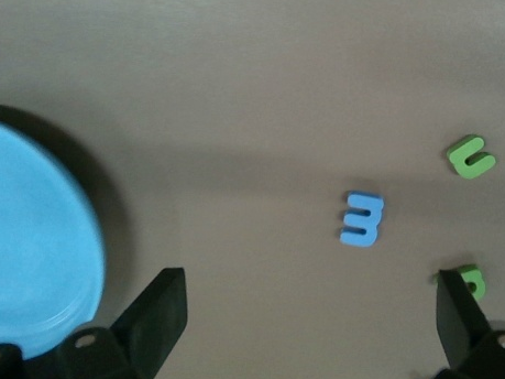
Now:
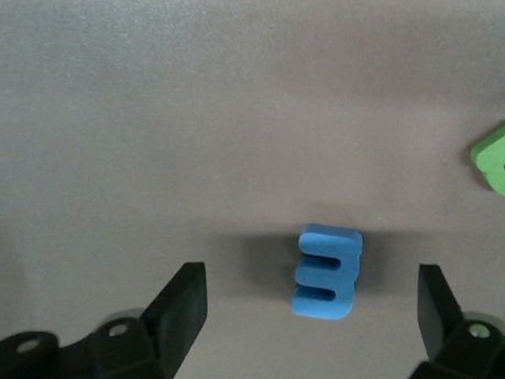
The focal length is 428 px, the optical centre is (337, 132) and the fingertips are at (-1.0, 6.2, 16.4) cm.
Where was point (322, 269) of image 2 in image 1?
[360, 216]
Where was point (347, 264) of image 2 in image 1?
[374, 214]
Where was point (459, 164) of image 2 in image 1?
[439, 159]
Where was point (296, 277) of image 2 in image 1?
[344, 220]
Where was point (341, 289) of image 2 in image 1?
[370, 228]
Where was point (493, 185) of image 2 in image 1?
[458, 171]
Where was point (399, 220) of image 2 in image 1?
[405, 190]
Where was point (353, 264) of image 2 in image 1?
[378, 214]
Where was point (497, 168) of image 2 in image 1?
[461, 161]
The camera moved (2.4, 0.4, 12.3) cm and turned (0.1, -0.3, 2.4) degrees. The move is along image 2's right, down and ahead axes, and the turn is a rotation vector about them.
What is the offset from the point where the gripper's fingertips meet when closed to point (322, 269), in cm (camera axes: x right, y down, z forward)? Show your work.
Same point in image 1: (360, 216)
Lens distortion: small
With the camera's turn undone = (360, 216) rotated by (-0.1, 0.3, -2.4) degrees = (366, 216)
Shift in y = 216 - 269 = -53 px
Pixels from centre = 216 - 132 = 84 px
Depth = (focal length * move down - pixels from centre * move ahead) / shift = (428 * 0.4 - 84 * 12.3) / (-53) = (171.2 - 1033.2) / (-53) = -862 / (-53) = 16.3 cm
Right of the camera = (x - centre x) * depth / focal length = (322 - 337) * 16.3 / 428 = -0.6 cm
Down from the camera = (y - centre y) * depth / focal length = (269 - 132) * 16.3 / 428 = 5.2 cm
From the fingertips = (right, down, depth) - fingertips = (-0.6, 5.2, 16.3) - (-1.0, 6.2, 16.4) = (0.4, -1.0, -0.1) cm
Between the fingers? maybe
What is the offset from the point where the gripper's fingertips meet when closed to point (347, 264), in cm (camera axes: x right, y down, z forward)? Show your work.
Same point in image 1: (374, 214)
Lens distortion: small
With the camera's turn undone = (374, 214) rotated by (-0.1, 0.3, -2.4) degrees = (380, 213)
Shift in y = 213 - 264 = -51 px
Pixels from centre = 213 - 132 = 81 px
Depth = (focal length * move down - pixels from centre * move ahead) / shift = (428 * 0.4 - 81 * 12.3) / (-51) = (171.2 - 996.3) / (-51) = -825.1 / (-51) = 16.2 cm
Right of the camera = (x - centre x) * depth / focal length = (347 - 337) * 16.2 / 428 = 0.4 cm
Down from the camera = (y - centre y) * depth / focal length = (264 - 132) * 16.2 / 428 = 5.0 cm
From the fingertips = (right, down, depth) - fingertips = (0.4, 5.0, 16.2) - (-1.0, 6.2, 16.4) = (1.4, -1.2, -0.2) cm
Between the fingers? maybe
